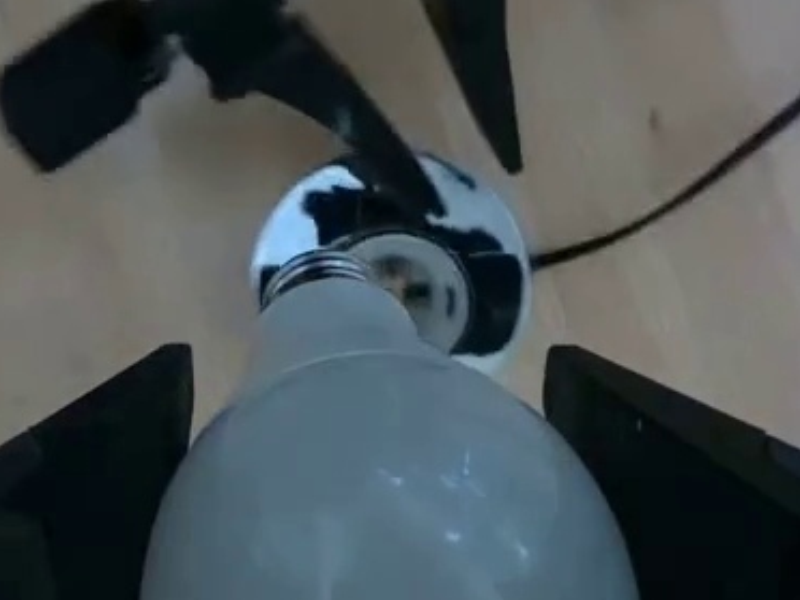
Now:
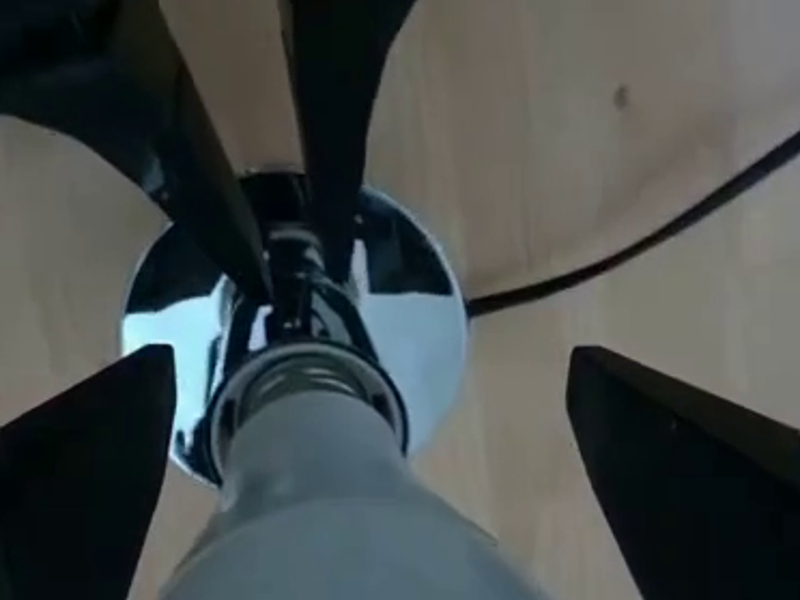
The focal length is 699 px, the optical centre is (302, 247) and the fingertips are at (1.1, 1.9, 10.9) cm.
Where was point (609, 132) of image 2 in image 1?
[647, 146]
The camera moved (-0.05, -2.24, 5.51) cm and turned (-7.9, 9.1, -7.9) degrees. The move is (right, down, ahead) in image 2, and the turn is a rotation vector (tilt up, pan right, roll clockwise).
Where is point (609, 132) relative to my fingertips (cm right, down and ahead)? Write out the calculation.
Same point in image 1: (647, 146)
Lens distortion: small
With the camera's turn undone = (647, 146) rotated by (7.9, -9.1, 7.9) degrees = (541, 95)
Shift in x = 541 - 609 = -68 px
Pixels from centre = 541 - 302 = 239 px
Depth = (focal length * move right - pixels from centre * move ahead) / shift = (699 * (-0.05) - 239 * 5.51) / (-68) = (-34.95 - 1316.89) / (-68) = -1351.84 / (-68) = 19.9 cm
Right of the camera = (x - centre x) * depth / focal length = (609 - 302) * 19.9 / 699 = 8.7 cm
Down from the camera = (y - centre y) * depth / focal length = (132 - 247) * 19.9 / 699 = -3.3 cm
Offset = (right, down, depth) - fingertips = (8.7, -3.3, 19.9) - (1.1, 1.9, 10.9) = (7.6, -5.2, 9.0) cm
Between the fingers? no
